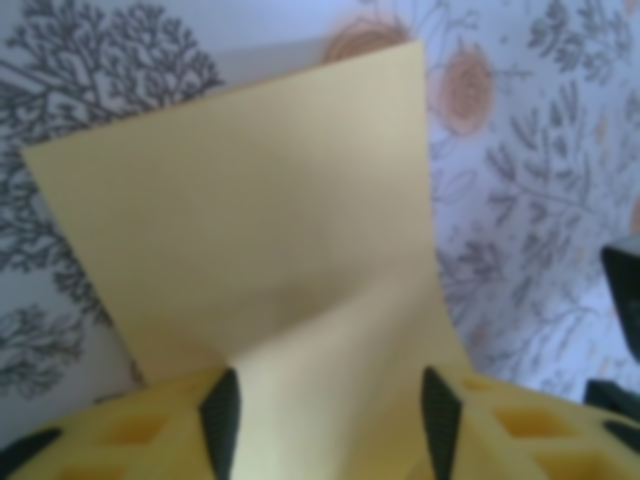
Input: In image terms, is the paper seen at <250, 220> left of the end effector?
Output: Yes
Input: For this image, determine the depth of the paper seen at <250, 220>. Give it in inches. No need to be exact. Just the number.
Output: 4
